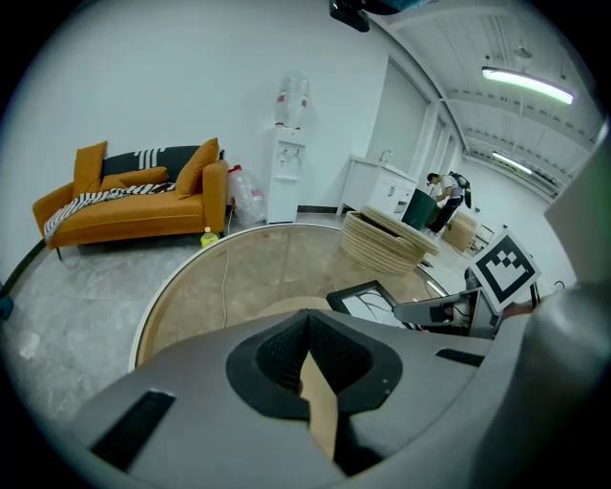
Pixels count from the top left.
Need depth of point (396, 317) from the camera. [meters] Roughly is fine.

Around 0.2 m.

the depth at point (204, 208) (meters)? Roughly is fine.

Around 0.7 m.

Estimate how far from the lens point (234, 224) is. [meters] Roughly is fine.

Around 1.2 m.

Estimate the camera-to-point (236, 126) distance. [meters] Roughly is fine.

Around 1.0 m.

